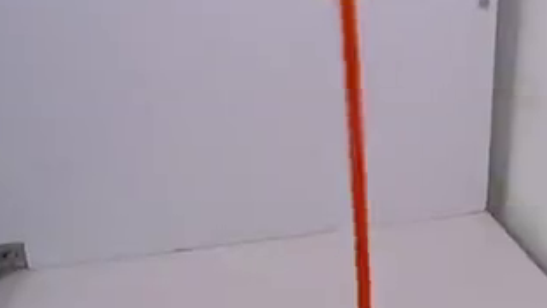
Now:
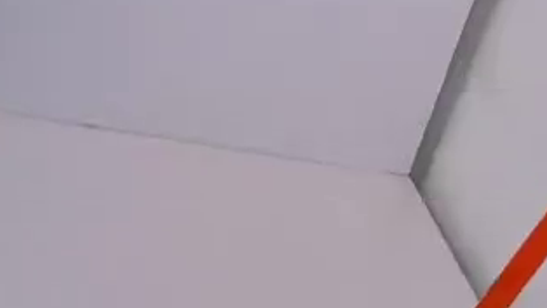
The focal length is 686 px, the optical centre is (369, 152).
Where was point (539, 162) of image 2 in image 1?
out of view
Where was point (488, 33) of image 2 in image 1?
[520, 54]
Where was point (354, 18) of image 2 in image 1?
[387, 80]
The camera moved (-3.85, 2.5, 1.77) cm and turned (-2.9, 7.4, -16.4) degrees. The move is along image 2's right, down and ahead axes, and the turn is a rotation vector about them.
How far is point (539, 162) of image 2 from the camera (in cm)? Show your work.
Same point in image 1: out of view, so can't triangulate
Depth ≈ 74.4 cm
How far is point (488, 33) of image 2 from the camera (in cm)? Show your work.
Same point in image 1: (520, 54)
Lens distortion: small
Corrected for the turn = (520, 54) rotated by (2.9, -7.4, 16.4) degrees = (457, 55)
Shift in x = 457 - 488 = -31 px
Pixels from centre = 457 - 369 = 88 px
Depth = (focal length · move right - pixels from centre · move ahead) / shift = (686 · (-3.85) - 88 · 1.77) / (-31) = (-2641.1 - 155.76) / (-31) = -2796.86 / (-31) = 90.2 cm
